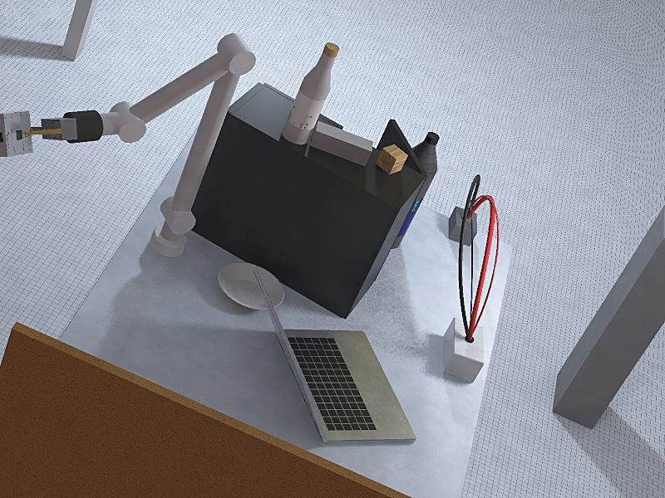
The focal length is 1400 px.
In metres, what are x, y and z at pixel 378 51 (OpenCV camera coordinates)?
(0.189, -0.811, 5.733)

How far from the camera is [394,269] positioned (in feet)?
10.90

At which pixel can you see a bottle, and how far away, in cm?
(310,98), 290.8 cm

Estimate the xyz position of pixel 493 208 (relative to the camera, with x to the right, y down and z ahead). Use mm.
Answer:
(377, -94, 3282)

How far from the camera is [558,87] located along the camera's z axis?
239.25 inches

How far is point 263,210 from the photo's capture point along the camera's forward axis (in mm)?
3054

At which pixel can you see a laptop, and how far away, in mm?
(342, 384), 2910 mm

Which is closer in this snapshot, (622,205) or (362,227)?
(362,227)

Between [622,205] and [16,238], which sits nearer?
[16,238]

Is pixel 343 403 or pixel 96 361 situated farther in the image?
pixel 343 403

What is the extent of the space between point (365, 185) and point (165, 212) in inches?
17.19

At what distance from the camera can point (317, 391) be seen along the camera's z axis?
9.405ft

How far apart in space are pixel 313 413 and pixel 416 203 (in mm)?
786

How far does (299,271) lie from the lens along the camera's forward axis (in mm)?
3091

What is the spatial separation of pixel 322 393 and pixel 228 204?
496 mm

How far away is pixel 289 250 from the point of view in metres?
3.08

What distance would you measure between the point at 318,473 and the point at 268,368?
651 mm

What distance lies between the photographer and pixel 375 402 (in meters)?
2.90

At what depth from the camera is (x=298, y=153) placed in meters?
2.95
